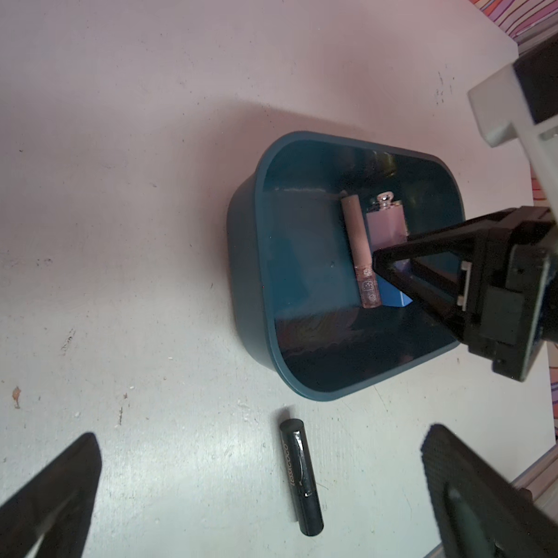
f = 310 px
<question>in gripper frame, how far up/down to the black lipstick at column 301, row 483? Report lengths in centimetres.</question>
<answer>16 cm down.</answer>
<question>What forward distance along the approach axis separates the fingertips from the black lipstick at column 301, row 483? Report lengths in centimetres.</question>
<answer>9 cm.</answer>
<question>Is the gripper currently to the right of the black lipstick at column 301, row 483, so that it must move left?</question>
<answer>Nope.</answer>
